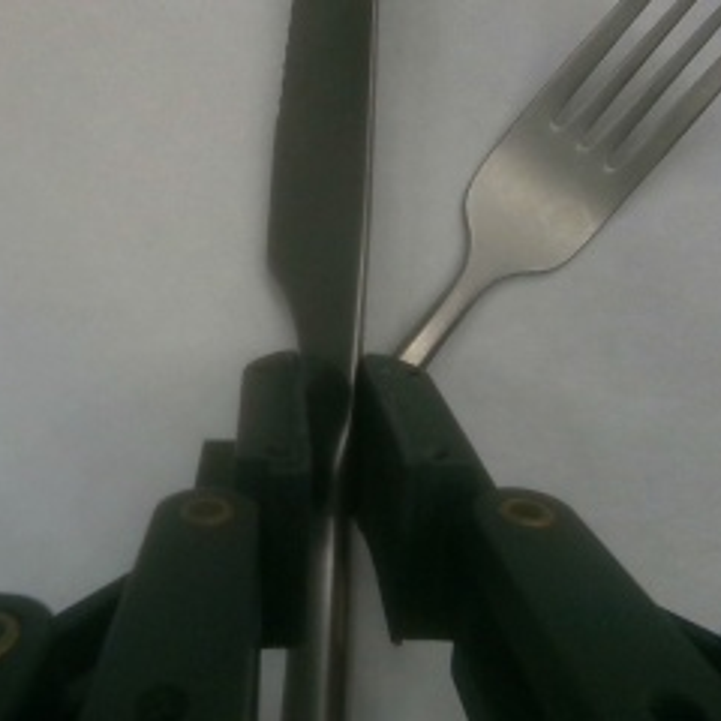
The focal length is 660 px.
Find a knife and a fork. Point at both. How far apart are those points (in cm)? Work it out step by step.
Knife: pixel (319, 196), depth ≈ 9.6 cm
Fork: pixel (563, 172), depth ≈ 11.5 cm
Gap across the image ≈ 4.5 cm
Depth gap = 11.5 − 9.6 = 1.9 cm
Total distance = √(gap across the image² + depth gap²) = √(4.5² + 1.9²) = 4.9 cm
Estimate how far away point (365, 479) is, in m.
0.088
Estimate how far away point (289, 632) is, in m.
0.072
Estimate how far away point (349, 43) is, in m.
0.096
